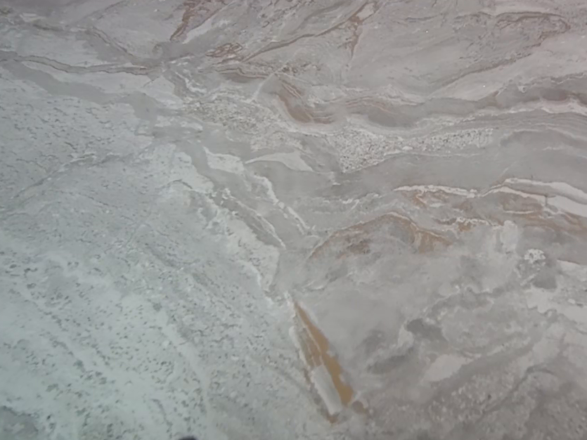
From the camera's point of view, is the spot at column 570, row 40 more than 6 in away?
a: Yes
b: No
Answer:
a: Yes
What's the z-distance of the spot at column 416, row 312 from the camera?
a: 12.9 in
b: 4.6 in
c: 7.7 in
d: 21.5 in
Answer:
c: 7.7 in
How much is the distance from the spot at column 519, row 246 to the spot at column 424, row 233?
a: 0.8 in
b: 3.8 in
c: 1.8 in
Answer:
c: 1.8 in
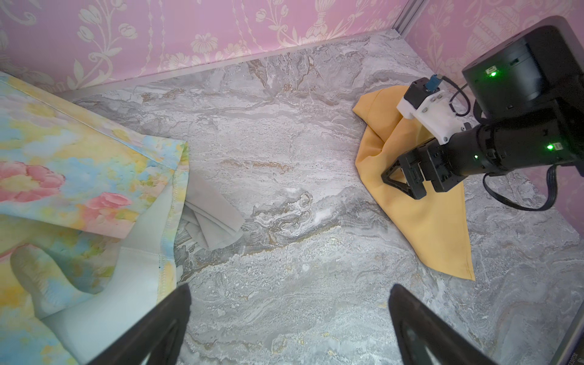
From the camera's point of view, is the spot at column 193, row 17 more than 20 in away?
a: Yes
b: No
Answer:
b: No
What's the z-distance of the spot at column 229, row 185 from the camera?
a: 42.3 in
b: 13.0 in
c: 19.2 in
d: 28.5 in
Answer:
b: 13.0 in
How much is the distance from the spot at column 229, row 185 to the spot at column 55, row 23?
a: 12.3 in
b: 6.2 in
c: 24.3 in
Answer:
a: 12.3 in
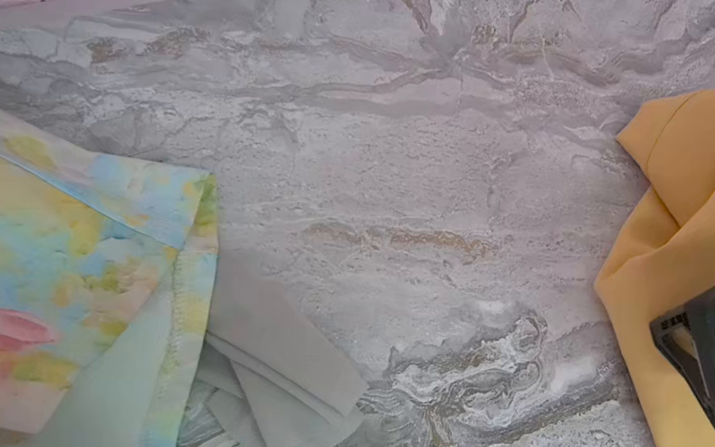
From the camera's point of view, is the spot at column 537, row 15 more than 30 in away?
a: No
b: Yes
Answer:
a: No
What's the z-distance of the spot at column 200, row 443 from the camera?
a: 11.9 in
b: 18.8 in
Answer:
a: 11.9 in
How much is the distance from the spot at column 200, row 443 to the spot at column 232, row 217?
a: 2.5 in
b: 4.9 in
c: 1.2 in
Answer:
b: 4.9 in
